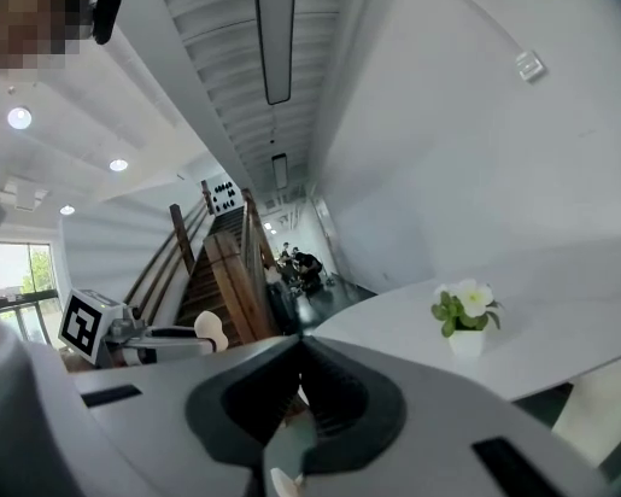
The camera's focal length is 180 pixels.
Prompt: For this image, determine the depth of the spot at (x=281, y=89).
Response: Approximately 1141 mm.

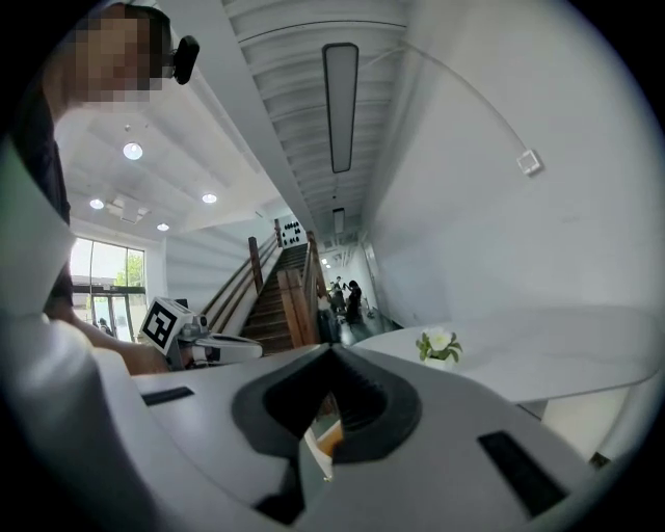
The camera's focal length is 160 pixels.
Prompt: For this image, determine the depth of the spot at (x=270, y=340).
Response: Approximately 2001 mm.

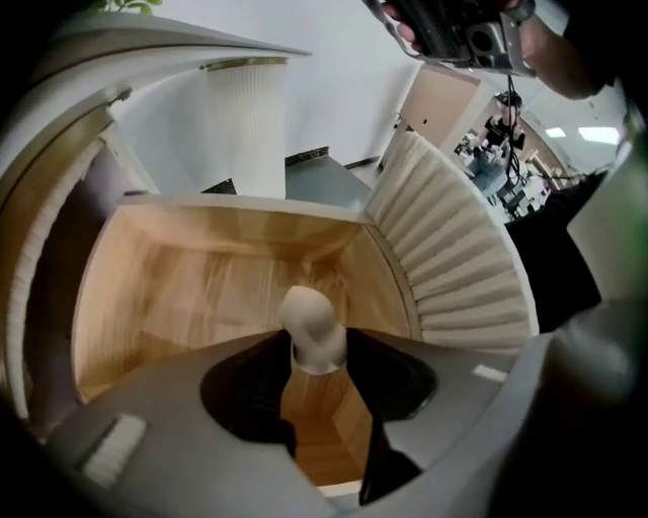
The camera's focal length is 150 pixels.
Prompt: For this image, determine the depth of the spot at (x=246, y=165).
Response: Approximately 560 mm.

